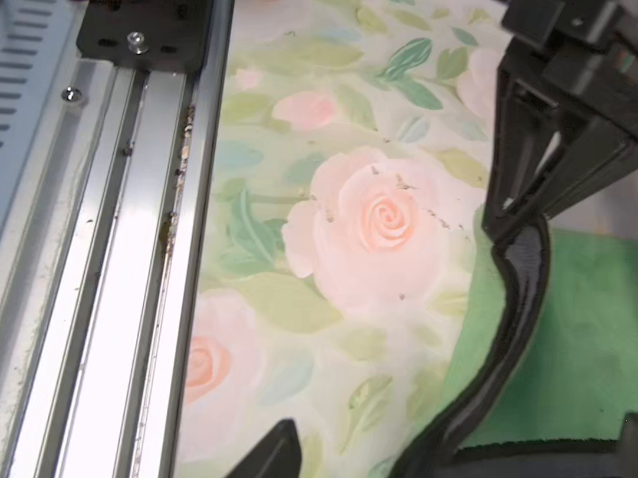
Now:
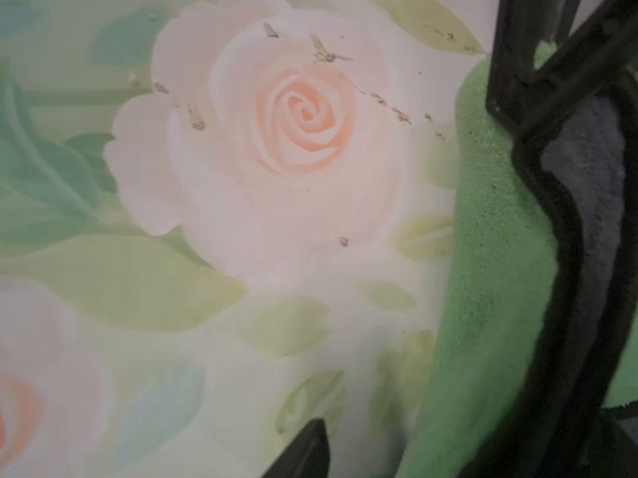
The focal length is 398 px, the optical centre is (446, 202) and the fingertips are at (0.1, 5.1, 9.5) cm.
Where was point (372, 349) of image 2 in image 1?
[412, 367]
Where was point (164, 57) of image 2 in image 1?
[318, 181]
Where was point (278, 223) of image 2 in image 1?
[365, 279]
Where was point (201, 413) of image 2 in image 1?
[309, 385]
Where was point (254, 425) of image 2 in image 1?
[336, 400]
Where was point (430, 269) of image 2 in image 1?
[452, 322]
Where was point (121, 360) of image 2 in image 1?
[273, 345]
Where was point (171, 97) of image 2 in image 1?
[318, 203]
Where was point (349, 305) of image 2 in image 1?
[401, 336]
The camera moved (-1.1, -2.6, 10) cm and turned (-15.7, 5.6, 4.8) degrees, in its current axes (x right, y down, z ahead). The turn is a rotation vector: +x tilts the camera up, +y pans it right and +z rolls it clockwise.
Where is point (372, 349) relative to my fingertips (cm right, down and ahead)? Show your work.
In image 1: (412, 367)
Lens distortion: small
With the camera's turn undone = (412, 367) rotated by (15.7, -5.6, -4.8) degrees = (385, 254)
Parallax in y = 254 - 349 = -95 px
Pixels from centre = 254 - 202 = 52 px
Depth = (focal length * move down - pixels from centre * move ahead) / parallax = (398 * (-2.6) - 52 * 10) / (-95) = (-1034.8 - 520) / (-95) = -1554.8 / (-95) = 16.4 cm
Right of the camera ≈ -3.0 cm
Down from the camera ≈ 5.6 cm
From the fingertips = (right, down, depth) - fingertips = (-3.0, 5.6, 16.4) - (0.1, 5.1, 9.5) = (-3.1, 0.5, 6.9) cm
Between the fingers? no
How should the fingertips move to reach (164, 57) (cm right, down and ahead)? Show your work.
In image 1: (318, 181)
Lens distortion: small
With the camera's turn undone = (318, 181) rotated by (15.7, -5.6, -4.8) degrees = (259, 78)
Parallax in x = 259 - 164 = 95 px
Pixels from centre = 259 - 446 = -187 px
Depth = (focal length * move right - pixels from centre * move ahead) / parallax = (398 * (-1.1) - (-187) * 10) / 95 = (-437.8 - (-1870)) / 95 = 1432.2 / 95 = 15.1 cm
Right of the camera ≈ -10.8 cm
Down from the camera ≈ -5.2 cm
From the fingertips = (right, down, depth) - fingertips = (-10.8, -5.2, 15.1) - (0.1, 5.1, 9.5) = (-10.9, -10.3, 5.6) cm
Between the fingers? no
